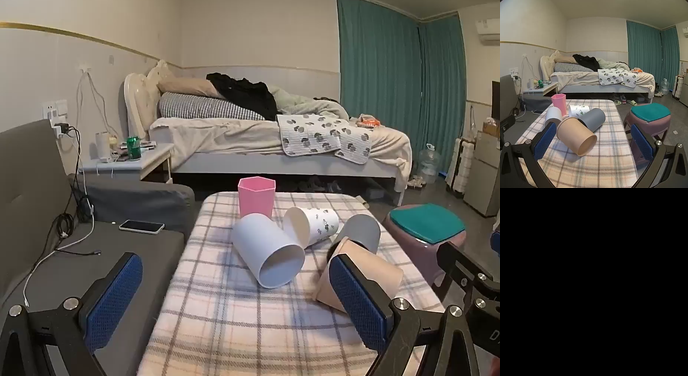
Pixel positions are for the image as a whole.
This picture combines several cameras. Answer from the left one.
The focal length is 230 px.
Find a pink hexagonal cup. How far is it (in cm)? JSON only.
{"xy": [256, 200], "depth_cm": 36.9}
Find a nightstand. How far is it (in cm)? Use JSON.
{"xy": [132, 162], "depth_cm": 99.7}
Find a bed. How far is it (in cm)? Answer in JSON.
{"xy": [277, 144], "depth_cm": 145.3}
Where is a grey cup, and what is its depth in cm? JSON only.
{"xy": [362, 232], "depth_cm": 29.1}
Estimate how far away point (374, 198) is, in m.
1.689
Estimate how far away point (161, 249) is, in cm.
67.4
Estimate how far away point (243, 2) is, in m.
2.258
